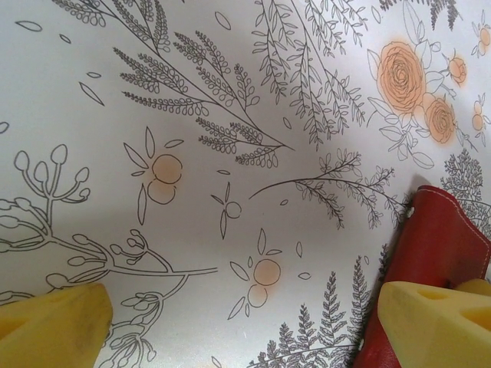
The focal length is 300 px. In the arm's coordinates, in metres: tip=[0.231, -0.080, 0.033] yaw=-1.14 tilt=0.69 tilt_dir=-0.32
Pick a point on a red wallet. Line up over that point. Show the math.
Red wallet: pixel (442, 251)
Going straight down, the gripper lands at: (223, 276)
Offset right in the image ≈ 0.126 m
Offset up in the image ≈ -0.002 m
Image right, in the arm's axes = (cos(yaw), sin(yaw)) = (cos(-1.14), sin(-1.14)) = (0.418, -0.909)
Image up, in the arm's axes = (-sin(yaw), cos(yaw)) = (0.909, 0.418)
Move = offset right · image right + offset up · image up = 0.126 · (0.418, -0.909) + (-0.002) · (0.909, 0.418) = (0.051, -0.115) m
Target = tip + move = (0.231, -0.080) + (0.051, -0.115) = (0.282, -0.195) m
Length of the move = √(0.051² + (-0.115)²) = 0.126 m
Lined up before the move (within 0.02 m)? 0.126 ≥ 0.02, so no
